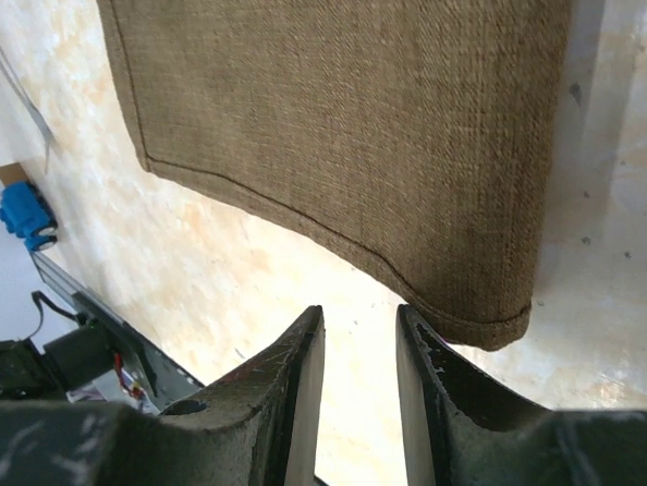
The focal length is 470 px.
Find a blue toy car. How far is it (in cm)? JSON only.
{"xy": [24, 211], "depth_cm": 50.3}
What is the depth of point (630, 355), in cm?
12.4
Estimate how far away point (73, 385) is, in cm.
51.6
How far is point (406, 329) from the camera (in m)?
0.120
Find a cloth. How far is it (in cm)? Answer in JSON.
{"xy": [342, 104], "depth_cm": 14.9}
